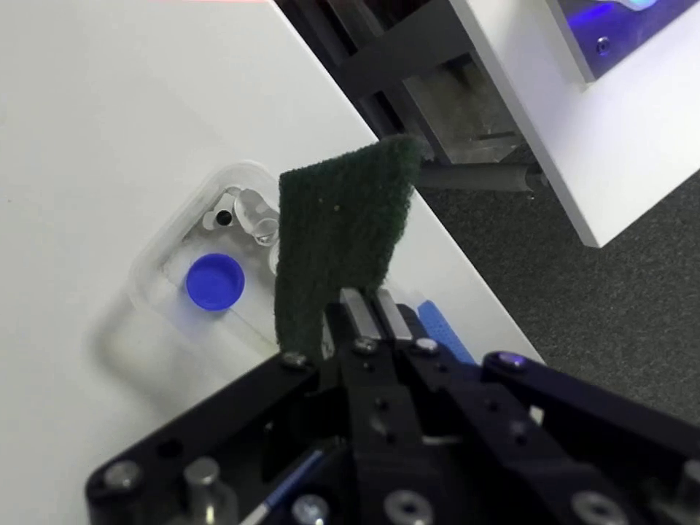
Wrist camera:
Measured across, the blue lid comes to 3.8 centimeters.
